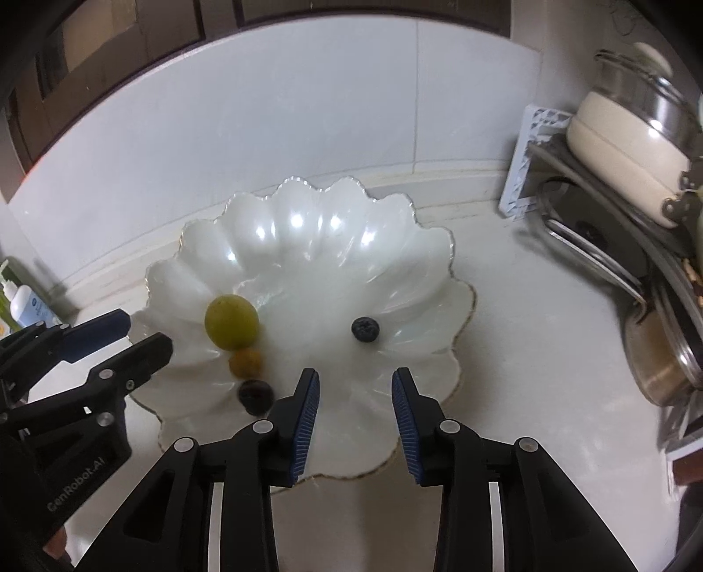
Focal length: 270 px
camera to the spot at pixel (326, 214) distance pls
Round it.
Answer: 27 centimeters
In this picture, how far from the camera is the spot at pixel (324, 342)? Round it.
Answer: 23 centimeters
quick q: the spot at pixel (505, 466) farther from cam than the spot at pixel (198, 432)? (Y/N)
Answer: N
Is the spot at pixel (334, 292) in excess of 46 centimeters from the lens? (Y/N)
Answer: N
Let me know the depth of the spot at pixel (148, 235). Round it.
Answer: 27 centimeters
